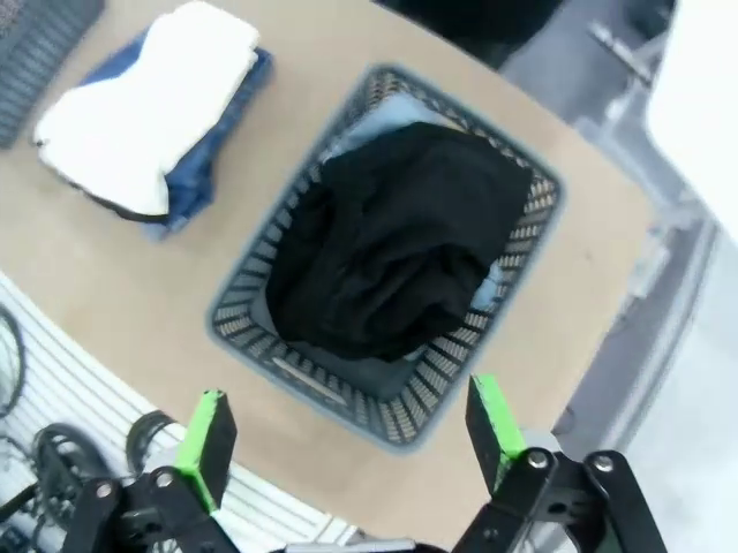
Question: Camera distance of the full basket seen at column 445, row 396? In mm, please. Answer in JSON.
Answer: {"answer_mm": 358}

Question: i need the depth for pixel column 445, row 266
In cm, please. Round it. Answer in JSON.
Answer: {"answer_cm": 32}

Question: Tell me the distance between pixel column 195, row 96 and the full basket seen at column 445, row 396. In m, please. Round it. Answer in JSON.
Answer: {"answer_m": 0.41}

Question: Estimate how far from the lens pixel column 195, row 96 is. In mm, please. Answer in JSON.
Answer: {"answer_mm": 404}

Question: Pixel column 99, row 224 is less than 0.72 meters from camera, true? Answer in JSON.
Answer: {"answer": true}

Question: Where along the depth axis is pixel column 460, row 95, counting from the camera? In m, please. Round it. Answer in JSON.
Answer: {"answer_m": 0.49}

